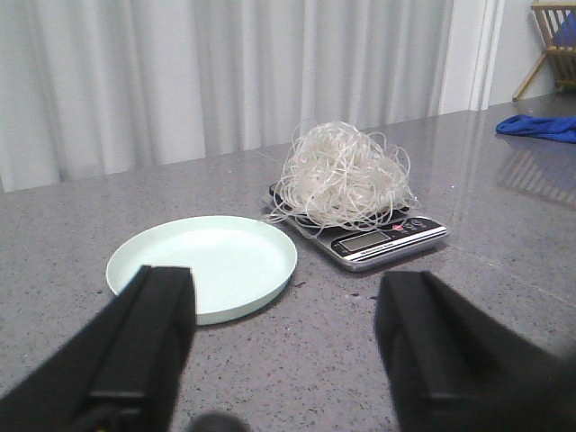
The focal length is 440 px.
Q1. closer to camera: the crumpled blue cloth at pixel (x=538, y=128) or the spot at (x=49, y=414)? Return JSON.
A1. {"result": "spot at (x=49, y=414)"}

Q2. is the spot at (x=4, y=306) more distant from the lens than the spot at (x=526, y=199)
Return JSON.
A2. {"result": false}

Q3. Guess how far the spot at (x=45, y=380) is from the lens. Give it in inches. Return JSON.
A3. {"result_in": 2.9}

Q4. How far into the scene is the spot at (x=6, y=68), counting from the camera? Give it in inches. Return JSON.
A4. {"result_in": 24.4}

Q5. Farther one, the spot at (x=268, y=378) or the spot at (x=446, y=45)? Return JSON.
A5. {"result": "spot at (x=446, y=45)"}

